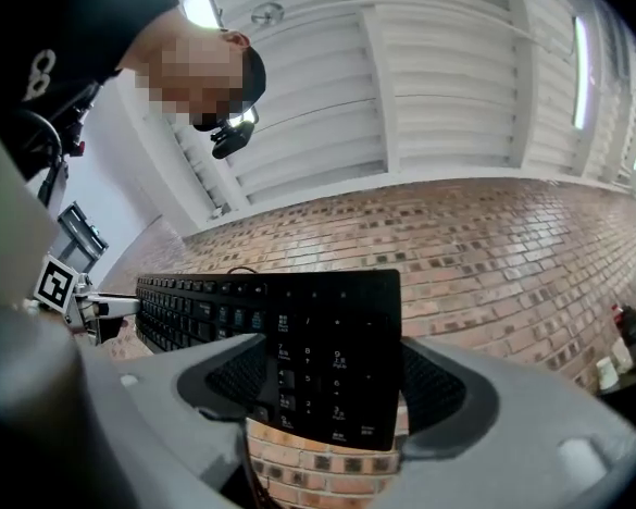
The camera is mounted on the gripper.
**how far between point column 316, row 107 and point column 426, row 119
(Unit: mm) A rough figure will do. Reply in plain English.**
The actual distance between point column 316, row 107 and point column 426, row 119 is close to 943 mm.

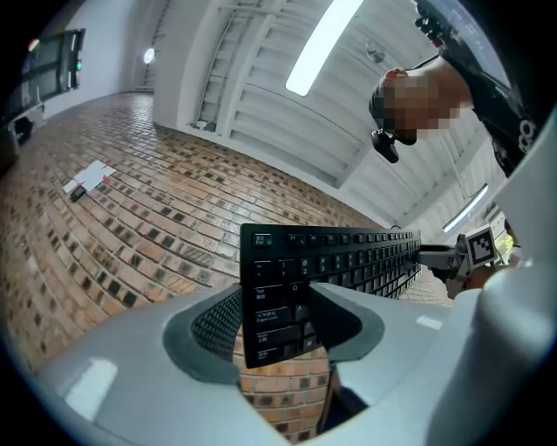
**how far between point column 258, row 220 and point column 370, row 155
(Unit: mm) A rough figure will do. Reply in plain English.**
The actual distance between point column 258, row 220 and point column 370, row 155 is close to 1422 mm.

